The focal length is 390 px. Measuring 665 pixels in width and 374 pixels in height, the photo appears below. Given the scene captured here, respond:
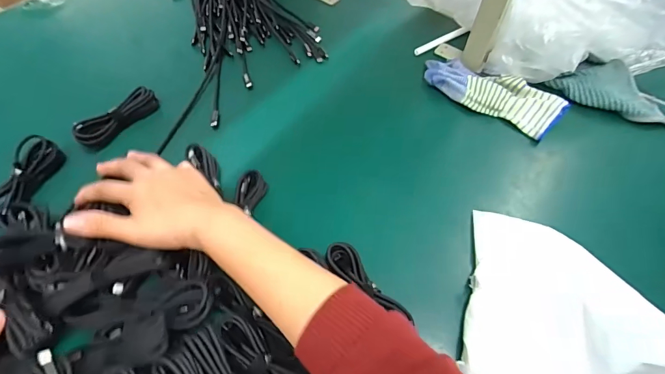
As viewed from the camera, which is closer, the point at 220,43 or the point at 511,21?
the point at 511,21

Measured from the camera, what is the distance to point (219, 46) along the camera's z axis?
585 millimetres

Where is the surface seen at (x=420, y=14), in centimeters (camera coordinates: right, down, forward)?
(14.5, -28.2, 63.2)

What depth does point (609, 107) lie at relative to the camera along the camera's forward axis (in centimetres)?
51.4

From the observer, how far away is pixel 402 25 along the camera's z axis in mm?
619

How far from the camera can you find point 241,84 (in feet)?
1.81

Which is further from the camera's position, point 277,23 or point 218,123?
point 277,23

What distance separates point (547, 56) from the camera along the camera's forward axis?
50.2cm

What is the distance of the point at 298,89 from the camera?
1.790 feet

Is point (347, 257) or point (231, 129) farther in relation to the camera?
point (231, 129)

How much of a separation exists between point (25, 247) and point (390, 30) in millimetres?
549

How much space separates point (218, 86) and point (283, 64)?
0.10m

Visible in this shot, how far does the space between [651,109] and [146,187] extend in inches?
24.58

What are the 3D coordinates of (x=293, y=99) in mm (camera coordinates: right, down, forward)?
(-54, -122, 538)

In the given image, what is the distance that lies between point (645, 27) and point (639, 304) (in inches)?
12.46

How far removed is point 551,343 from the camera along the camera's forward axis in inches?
13.02

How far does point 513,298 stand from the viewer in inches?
14.09

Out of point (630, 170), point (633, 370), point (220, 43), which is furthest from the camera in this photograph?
point (220, 43)

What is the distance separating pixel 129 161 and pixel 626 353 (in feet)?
1.60

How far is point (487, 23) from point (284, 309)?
443 millimetres

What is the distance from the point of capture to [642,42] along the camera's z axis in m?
0.45

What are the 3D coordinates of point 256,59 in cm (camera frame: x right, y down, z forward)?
(-11.4, -19.1, 57.8)

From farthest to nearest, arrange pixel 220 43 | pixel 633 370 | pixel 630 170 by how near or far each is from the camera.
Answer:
pixel 220 43 → pixel 630 170 → pixel 633 370
